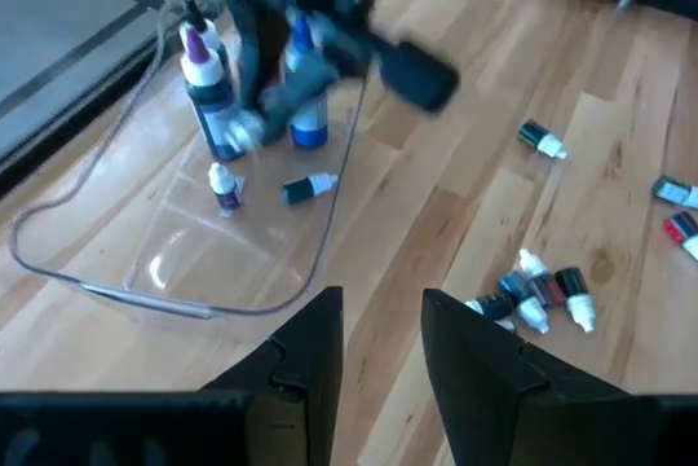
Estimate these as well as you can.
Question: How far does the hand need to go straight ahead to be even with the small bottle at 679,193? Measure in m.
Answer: The remaining forward travel before the fingers are even with the small bottle at 679,193 is 0.260 meters.

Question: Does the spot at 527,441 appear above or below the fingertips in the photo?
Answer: The spot at 527,441 appears below the fingertips in the photo.

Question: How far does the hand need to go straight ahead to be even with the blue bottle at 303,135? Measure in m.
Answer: The remaining forward travel before the fingers are even with the blue bottle at 303,135 is 0.292 meters.

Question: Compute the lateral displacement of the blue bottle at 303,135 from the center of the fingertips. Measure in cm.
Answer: Measured sideways from the fingers, the position of the blue bottle at 303,135 is 5.5 centimeters left.

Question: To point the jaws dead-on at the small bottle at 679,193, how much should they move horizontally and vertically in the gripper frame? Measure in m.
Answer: In the tool frame, pointing the fingers straight at the small bottle at 679,193 calls for a shift of 0.278 meters right and 0.033 meters down.

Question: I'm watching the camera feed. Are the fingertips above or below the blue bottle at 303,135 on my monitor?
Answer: In the picture, the fingertips are below the blue bottle at 303,135.

